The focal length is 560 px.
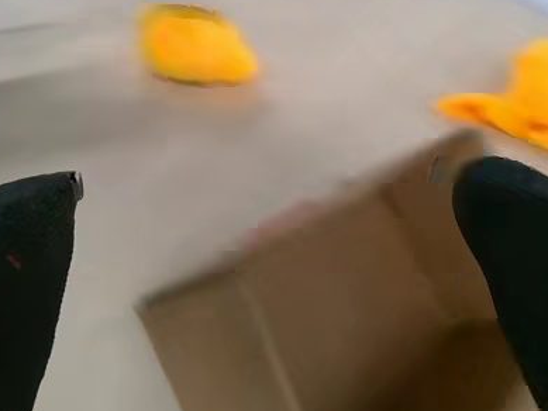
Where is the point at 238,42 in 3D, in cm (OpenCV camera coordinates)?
(-3.0, -13.5, 45.0)

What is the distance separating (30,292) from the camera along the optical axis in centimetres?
7.7

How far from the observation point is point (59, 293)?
0.092 m

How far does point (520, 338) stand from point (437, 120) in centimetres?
46.6

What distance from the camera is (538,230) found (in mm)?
77

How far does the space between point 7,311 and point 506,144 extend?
1.594ft

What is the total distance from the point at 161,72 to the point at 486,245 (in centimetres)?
39.9

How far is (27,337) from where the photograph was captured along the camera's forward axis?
76 mm

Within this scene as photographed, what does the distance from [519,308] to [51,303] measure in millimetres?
70

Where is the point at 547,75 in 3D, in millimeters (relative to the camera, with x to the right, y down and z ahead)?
(258, -124, 524)

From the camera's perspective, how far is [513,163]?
96 mm

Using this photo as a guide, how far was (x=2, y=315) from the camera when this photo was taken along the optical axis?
6.7 centimetres

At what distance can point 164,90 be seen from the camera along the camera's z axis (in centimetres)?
46.5

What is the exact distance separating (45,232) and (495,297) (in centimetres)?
7.1

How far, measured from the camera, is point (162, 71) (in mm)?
448

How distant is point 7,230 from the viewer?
71 mm

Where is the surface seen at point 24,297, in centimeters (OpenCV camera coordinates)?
(-3.4, 1.3, 7.4)

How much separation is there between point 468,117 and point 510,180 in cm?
45.4
